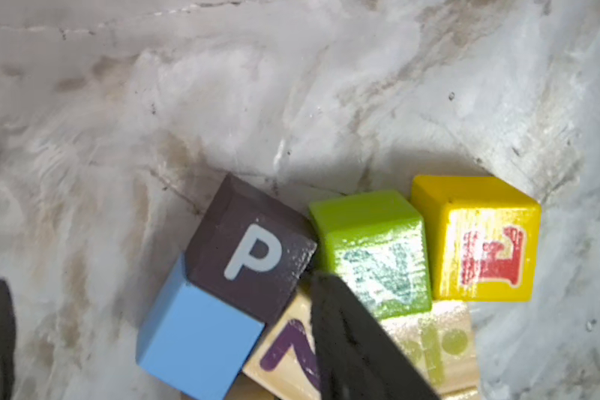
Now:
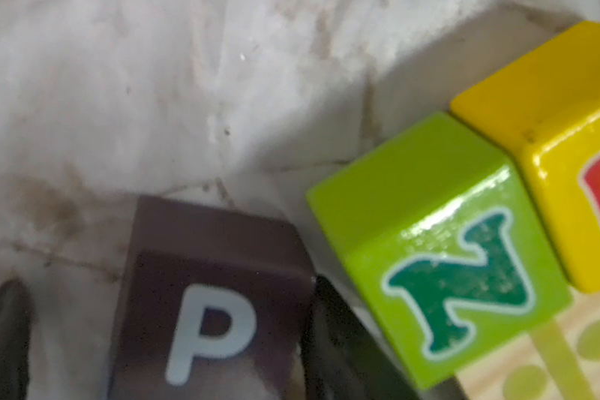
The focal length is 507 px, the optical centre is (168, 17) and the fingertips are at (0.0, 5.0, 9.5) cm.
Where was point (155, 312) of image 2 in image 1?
[228, 231]
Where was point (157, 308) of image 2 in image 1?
[230, 229]
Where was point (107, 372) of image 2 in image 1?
[179, 264]
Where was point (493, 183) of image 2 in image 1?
[413, 226]
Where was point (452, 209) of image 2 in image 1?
[389, 230]
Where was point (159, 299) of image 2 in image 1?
[233, 224]
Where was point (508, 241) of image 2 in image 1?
[409, 259]
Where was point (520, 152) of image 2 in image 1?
[434, 213]
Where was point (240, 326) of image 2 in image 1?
[271, 256]
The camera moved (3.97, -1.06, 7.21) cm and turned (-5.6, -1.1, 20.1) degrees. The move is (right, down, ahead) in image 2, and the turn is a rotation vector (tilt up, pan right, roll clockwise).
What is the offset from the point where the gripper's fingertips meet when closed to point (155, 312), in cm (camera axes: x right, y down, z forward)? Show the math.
Same point in image 1: (228, 231)
Lens distortion: small
Corrected for the turn = (228, 231) rotated by (5.6, 1.1, -20.1) degrees = (295, 143)
Shift in y = 143 - 312 = -169 px
Pixels from centre = 143 - 17 = 126 px
Depth = (focal length * move down - pixels from centre * move ahead) / shift = (507 * (-1.06) - 126 * 7.21) / (-169) = (-537.42 - 908.46) / (-169) = -1445.88 / (-169) = 8.6 cm
Right of the camera ≈ -0.2 cm
Down from the camera ≈ 4.6 cm
From the fingertips = (right, down, depth) - fingertips = (-0.2, 4.6, 8.6) - (0.0, 5.0, 9.5) = (-0.2, -0.4, -0.9) cm
Would closing now pinch that exact spot? yes
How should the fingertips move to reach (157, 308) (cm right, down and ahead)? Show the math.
Same point in image 1: (230, 229)
Lens distortion: small
Corrected for the turn = (230, 229) rotated by (5.6, 1.1, -20.1) degrees = (296, 140)
Shift in y = 140 - 308 = -168 px
Pixels from centre = 140 - 17 = 123 px
Depth = (focal length * move down - pixels from centre * move ahead) / shift = (507 * (-1.06) - 123 * 7.21) / (-168) = (-537.42 - 886.83) / (-168) = -1424.25 / (-168) = 8.5 cm
Right of the camera ≈ -0.2 cm
Down from the camera ≈ 4.5 cm
From the fingertips = (right, down, depth) - fingertips = (-0.2, 4.5, 8.5) - (0.0, 5.0, 9.5) = (-0.2, -0.5, -1.0) cm
Would closing now pinch that exact spot? yes
